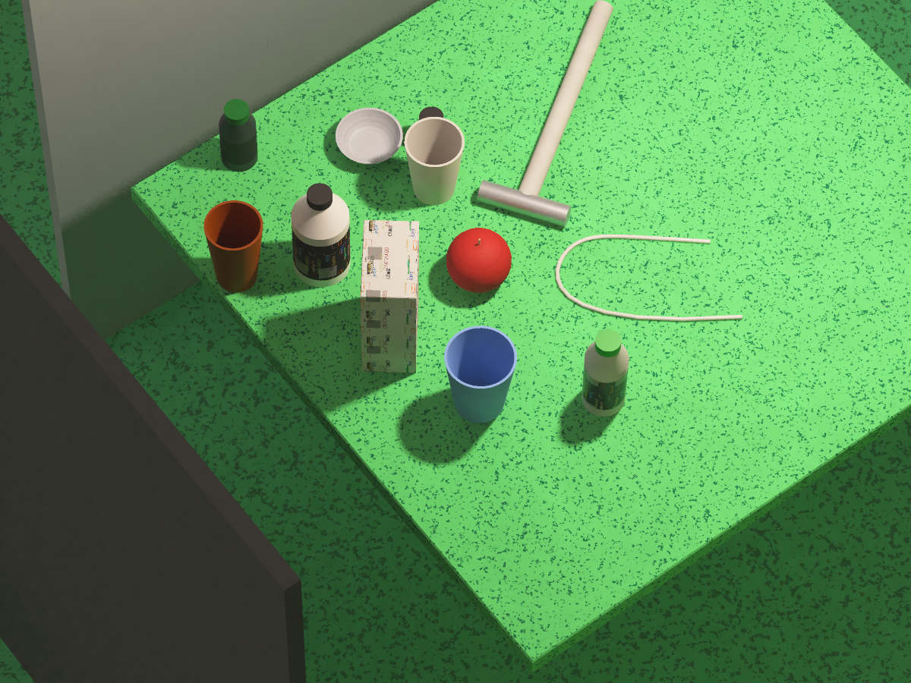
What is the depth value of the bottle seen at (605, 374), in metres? About 4.56 m.
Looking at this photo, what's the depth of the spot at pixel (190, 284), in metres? Roughly 5.46 m from the viewpoint.
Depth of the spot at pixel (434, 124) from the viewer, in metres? About 4.74 m.
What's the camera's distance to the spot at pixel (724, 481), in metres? About 4.60 m.
